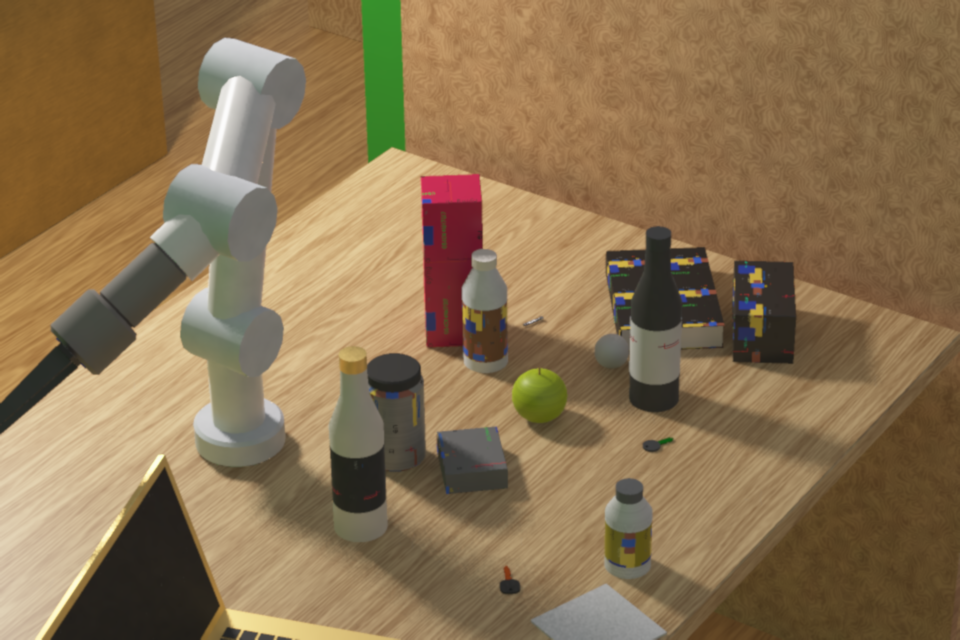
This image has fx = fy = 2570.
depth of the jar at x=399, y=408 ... 291 centimetres
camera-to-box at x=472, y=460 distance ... 293 centimetres
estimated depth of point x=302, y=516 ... 289 centimetres
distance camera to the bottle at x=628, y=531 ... 275 centimetres
